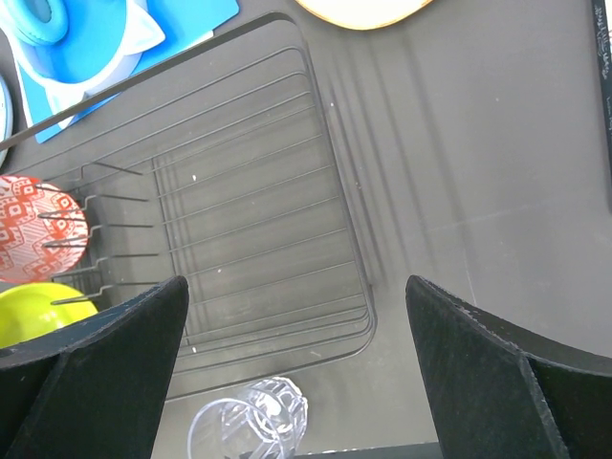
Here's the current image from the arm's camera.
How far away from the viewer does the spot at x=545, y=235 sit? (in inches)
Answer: 12.2
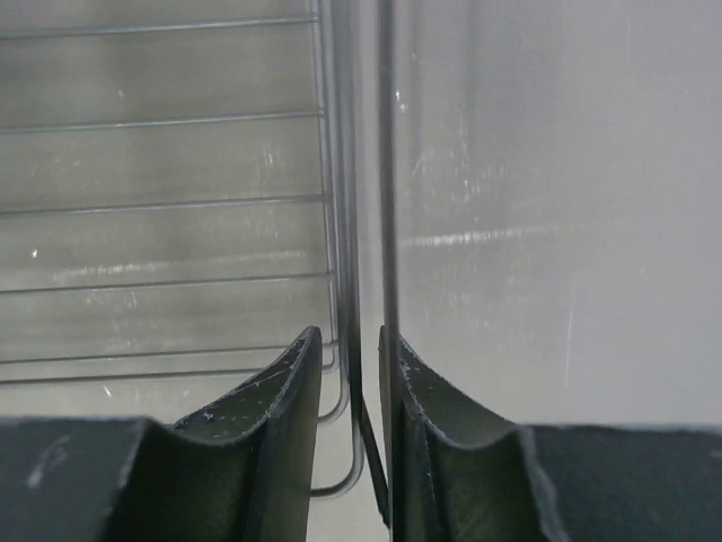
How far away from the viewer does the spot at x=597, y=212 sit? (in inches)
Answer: 7.6
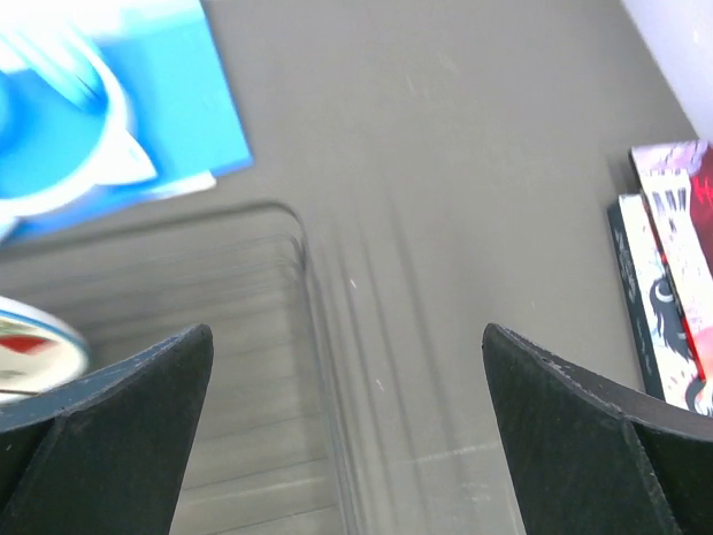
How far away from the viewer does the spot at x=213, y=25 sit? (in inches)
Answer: 19.5
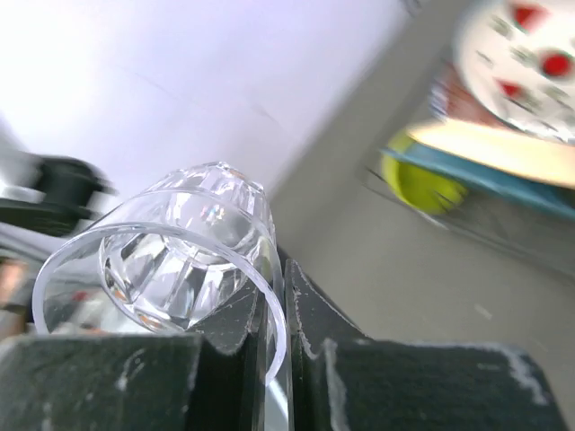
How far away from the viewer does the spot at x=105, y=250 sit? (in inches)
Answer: 5.4
